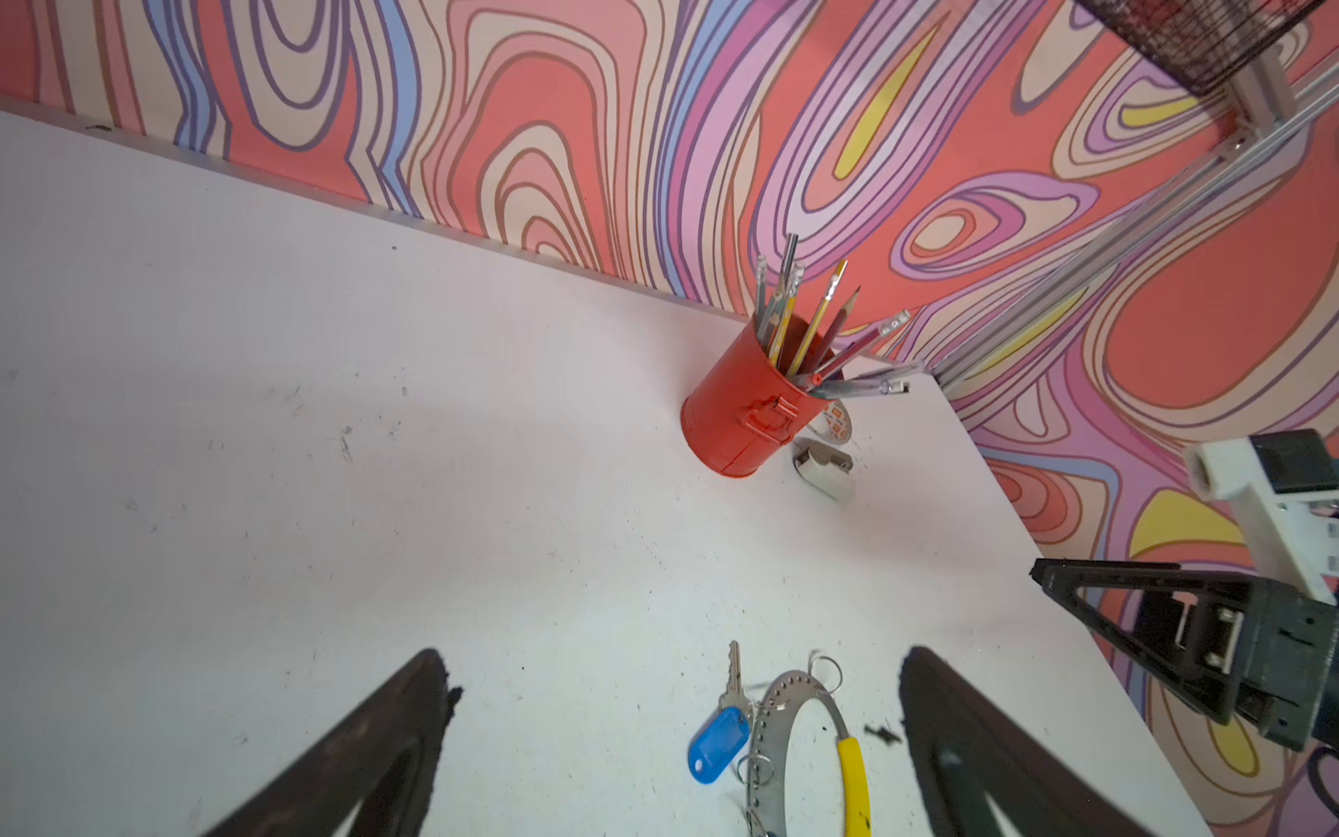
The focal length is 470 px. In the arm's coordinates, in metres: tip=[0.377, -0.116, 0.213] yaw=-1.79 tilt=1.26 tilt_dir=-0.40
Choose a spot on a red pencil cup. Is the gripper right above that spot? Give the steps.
Red pencil cup: at (746, 411)
Spot straight below the gripper: (461, 795)
Offset right in the picture ≈ 0.136 m
Offset up in the picture ≈ 0.222 m
Picture right, in the arm's axes = (cos(yaw), sin(yaw)) = (cos(-1.79), sin(-1.79)) = (-0.217, -0.976)
Picture up, in the arm's axes = (-sin(yaw), cos(yaw)) = (0.976, -0.217)
Move = offset right × picture right + offset up × picture up = 0.136 × (-0.217, -0.976) + 0.222 × (0.976, -0.217) = (0.187, -0.181) m
Goal = tip + move = (0.377, -0.116) + (0.187, -0.181) = (0.564, -0.297) m
Length of the move = √(0.187² + (-0.181)²) = 0.260 m
Lined up (within 0.02 m)? 0.260 ≥ 0.02, so no
